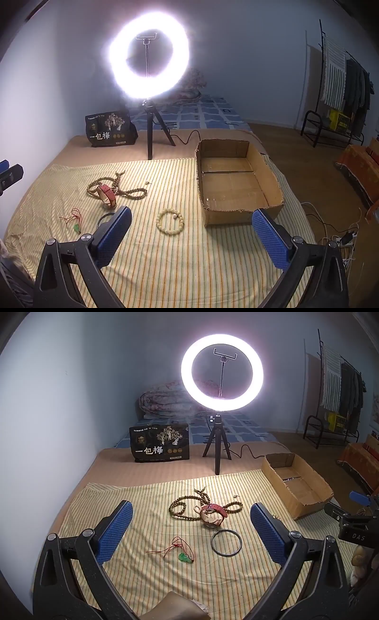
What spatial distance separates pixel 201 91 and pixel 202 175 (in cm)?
98.5

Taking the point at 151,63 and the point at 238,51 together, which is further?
the point at 238,51

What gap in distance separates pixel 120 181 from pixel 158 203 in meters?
0.151

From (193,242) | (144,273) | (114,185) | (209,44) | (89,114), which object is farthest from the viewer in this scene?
(209,44)

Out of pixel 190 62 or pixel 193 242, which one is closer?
pixel 193 242

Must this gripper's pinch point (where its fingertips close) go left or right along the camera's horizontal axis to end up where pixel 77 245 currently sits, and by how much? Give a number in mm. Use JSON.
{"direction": "left", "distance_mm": 62}

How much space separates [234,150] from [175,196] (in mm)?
245

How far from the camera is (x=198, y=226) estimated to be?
0.277 m

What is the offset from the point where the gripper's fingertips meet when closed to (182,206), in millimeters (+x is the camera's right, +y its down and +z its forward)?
(-19, 59, 190)

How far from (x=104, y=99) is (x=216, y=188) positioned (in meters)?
1.087

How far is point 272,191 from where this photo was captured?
29.6cm

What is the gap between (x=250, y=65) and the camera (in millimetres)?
1312

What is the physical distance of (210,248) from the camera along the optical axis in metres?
0.239

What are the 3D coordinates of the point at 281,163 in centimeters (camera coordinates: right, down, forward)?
(74.8, -1.0, 103.9)

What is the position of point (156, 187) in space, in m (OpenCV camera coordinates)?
(-0.090, 0.059, 0.367)

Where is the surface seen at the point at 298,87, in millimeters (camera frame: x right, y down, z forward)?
(1454, -1040, 1360)

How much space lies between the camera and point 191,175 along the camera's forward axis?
406 millimetres

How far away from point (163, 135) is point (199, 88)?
71.6 cm

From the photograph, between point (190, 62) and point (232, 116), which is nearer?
point (232, 116)

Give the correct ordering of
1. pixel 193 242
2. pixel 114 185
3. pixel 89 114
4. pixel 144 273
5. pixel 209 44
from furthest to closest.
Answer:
pixel 209 44, pixel 89 114, pixel 114 185, pixel 193 242, pixel 144 273

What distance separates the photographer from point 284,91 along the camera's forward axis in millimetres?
1430

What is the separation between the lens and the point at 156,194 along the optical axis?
34.9cm

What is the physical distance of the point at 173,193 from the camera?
35.2cm

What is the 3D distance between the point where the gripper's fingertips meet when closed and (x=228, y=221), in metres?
0.162

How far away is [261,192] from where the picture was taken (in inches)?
13.21

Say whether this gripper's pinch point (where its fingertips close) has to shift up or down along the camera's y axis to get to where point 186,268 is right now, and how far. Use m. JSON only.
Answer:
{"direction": "down", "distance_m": 0.143}

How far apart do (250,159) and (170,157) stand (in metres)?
0.264
